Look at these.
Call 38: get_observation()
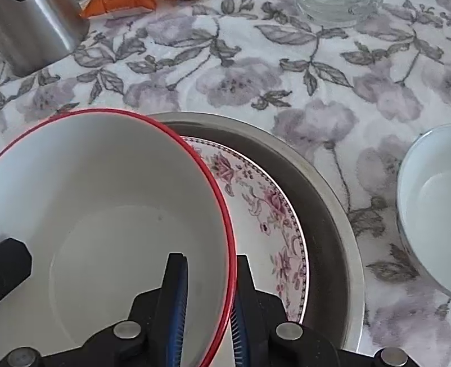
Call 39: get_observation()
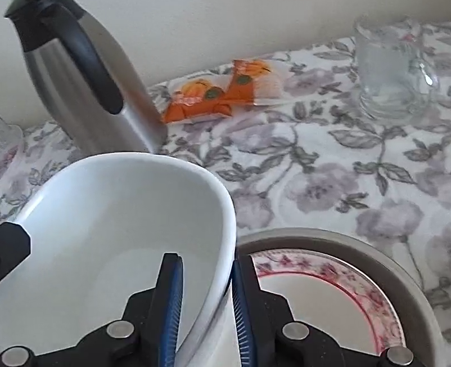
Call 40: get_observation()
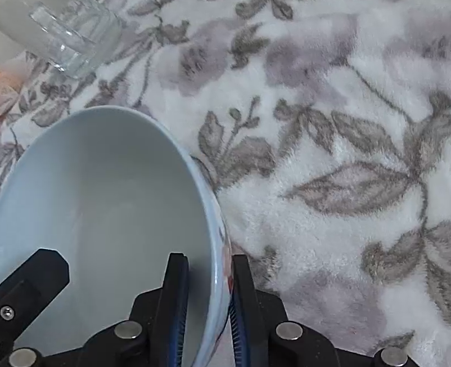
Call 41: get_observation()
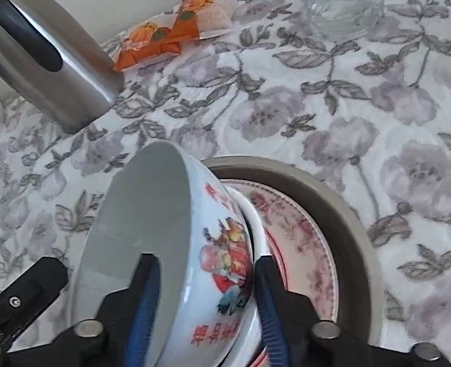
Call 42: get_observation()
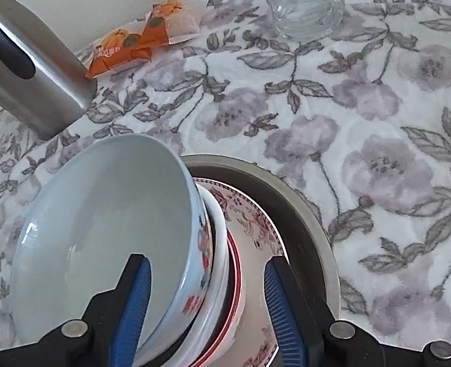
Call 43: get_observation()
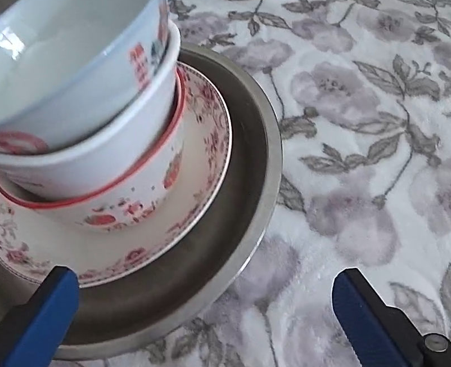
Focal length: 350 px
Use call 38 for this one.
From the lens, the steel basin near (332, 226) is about 173 millimeters away.
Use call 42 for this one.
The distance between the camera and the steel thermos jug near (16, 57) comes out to 309 millimeters.
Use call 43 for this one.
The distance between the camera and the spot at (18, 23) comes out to 148 millimeters.
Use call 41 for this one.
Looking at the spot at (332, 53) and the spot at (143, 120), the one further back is the spot at (143, 120).
